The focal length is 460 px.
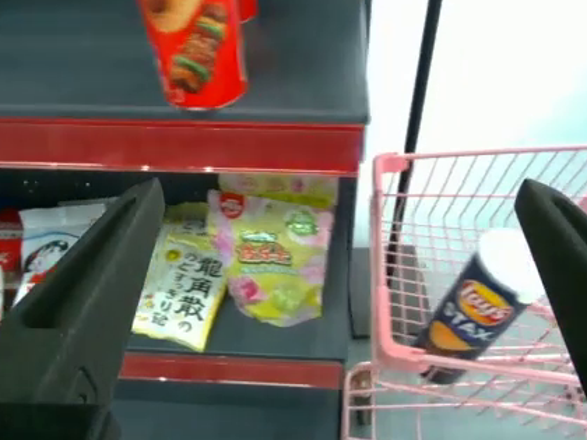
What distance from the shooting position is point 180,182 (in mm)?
818

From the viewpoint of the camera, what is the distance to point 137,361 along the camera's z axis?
0.679 metres

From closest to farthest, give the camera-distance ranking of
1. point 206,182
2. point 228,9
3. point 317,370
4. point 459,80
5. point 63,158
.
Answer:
1. point 228,9
2. point 63,158
3. point 317,370
4. point 206,182
5. point 459,80

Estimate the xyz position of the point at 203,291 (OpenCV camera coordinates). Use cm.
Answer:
(-13.9, 11.0, 71.1)

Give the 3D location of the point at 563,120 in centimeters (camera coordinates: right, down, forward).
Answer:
(118.1, -43.3, 195.9)

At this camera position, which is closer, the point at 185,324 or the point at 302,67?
the point at 302,67

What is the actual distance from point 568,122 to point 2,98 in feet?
7.078

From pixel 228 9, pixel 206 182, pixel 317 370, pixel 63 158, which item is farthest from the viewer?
pixel 206 182

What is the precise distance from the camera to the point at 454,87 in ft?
6.950

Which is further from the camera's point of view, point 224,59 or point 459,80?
point 459,80

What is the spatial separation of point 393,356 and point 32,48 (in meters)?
0.453

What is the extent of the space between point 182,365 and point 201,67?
1.592ft

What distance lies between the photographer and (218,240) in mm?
632

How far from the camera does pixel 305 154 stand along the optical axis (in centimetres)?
35.8

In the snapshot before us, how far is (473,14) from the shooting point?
250.9 centimetres

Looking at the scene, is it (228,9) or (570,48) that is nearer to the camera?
(228,9)

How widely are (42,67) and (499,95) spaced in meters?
2.093

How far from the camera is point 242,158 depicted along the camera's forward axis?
36.1 centimetres

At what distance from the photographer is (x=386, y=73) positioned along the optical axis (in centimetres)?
214.8

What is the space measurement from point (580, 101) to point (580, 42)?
0.517 m

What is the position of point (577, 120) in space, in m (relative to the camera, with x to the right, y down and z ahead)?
(1.243, -0.434, 1.959)

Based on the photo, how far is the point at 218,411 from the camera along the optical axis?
1.008 m

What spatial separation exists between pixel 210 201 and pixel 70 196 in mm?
389
